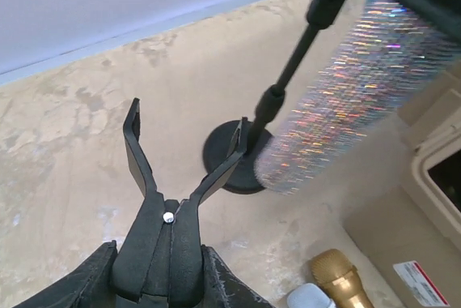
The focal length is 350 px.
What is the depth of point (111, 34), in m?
0.557
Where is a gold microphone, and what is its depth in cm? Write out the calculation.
Position in the image: (334, 271)
Opposite edges: (337, 305), (361, 285)
Apparent span = sqrt((361 - 337)**2 + (305 - 285)**2) = 31 px
Real span ~ 3.7 cm
Distance from the camera = focal length * real span / apparent span = 350 * 3.7 / 31 = 41.8 cm
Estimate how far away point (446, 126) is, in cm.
28.6
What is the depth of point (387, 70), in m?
0.110
